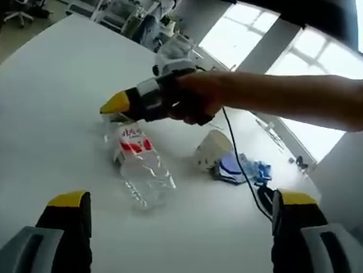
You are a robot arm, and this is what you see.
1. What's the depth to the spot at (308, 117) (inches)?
9.2 in
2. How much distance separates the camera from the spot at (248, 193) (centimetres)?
43.6 cm
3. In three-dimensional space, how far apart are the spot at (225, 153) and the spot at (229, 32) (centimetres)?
419.6 cm
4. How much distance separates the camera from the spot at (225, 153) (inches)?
13.4 in
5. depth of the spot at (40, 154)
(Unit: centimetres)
16.5 cm
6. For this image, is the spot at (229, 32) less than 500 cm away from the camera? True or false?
True
